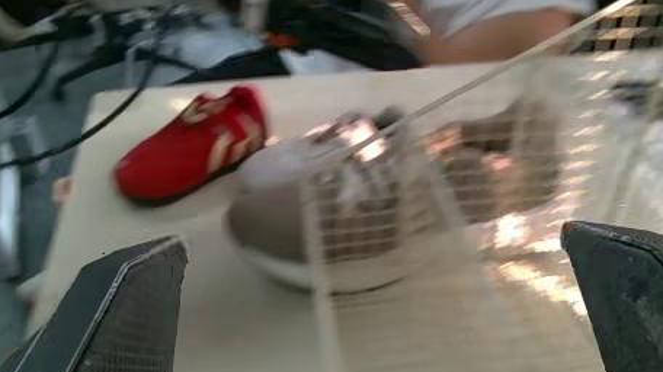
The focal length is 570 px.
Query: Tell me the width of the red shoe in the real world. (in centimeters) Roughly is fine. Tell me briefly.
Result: 7 cm wide.
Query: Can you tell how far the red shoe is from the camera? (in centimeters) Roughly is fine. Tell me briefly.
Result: Its depth is about 52 cm.
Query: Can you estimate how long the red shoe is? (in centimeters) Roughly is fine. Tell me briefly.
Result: I make the red shoe about 16 cm.
